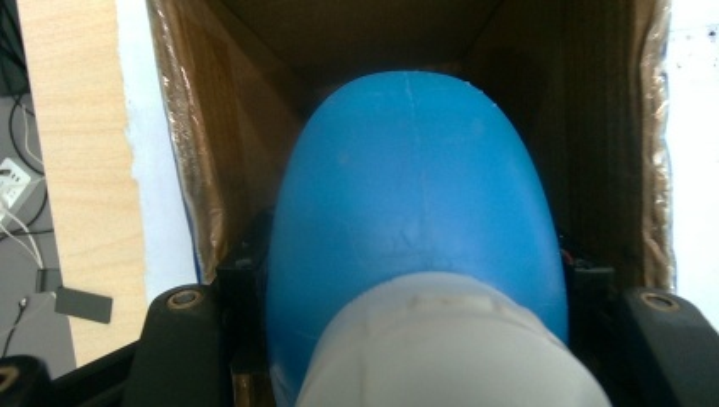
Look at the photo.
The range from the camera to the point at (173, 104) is 7.7cm.
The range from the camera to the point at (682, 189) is 22.7cm.
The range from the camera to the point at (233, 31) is 10.6cm.
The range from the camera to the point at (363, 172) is 7.5cm.
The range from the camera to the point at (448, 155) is 7.6cm.
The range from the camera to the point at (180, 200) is 25.7cm.
